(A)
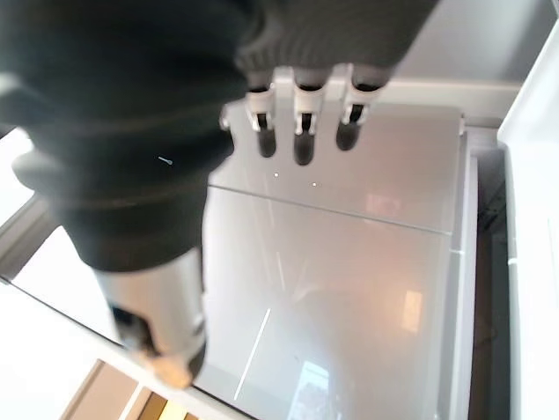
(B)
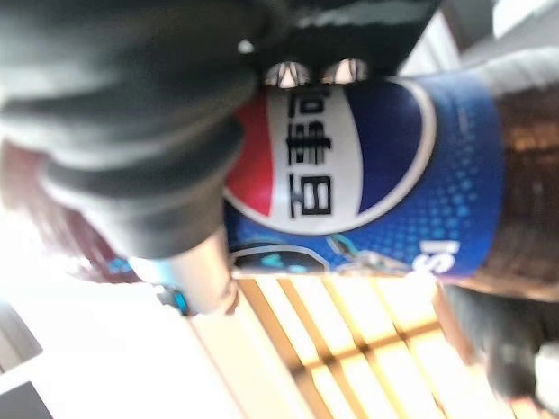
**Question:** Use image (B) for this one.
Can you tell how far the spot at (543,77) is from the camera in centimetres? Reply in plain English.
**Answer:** Roughly 6.9 cm.

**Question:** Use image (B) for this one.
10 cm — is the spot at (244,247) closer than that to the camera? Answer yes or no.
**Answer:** yes

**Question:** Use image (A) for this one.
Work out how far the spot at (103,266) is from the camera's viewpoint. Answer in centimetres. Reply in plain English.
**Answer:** Its depth is about 6.0 cm.

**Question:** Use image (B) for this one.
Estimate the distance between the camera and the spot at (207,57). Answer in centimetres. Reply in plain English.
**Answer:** Looks like 4.9 cm.

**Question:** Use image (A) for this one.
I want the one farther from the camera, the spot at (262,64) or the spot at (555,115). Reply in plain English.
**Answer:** The spot at (555,115) is further.

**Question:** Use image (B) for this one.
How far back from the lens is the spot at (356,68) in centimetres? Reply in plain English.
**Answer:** It's 8.0 cm away.

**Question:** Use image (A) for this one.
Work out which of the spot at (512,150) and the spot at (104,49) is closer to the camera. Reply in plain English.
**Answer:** It looks like the spot at (104,49) is nearer.

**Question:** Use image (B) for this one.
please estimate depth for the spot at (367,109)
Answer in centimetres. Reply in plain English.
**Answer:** Maybe 6.9 cm.

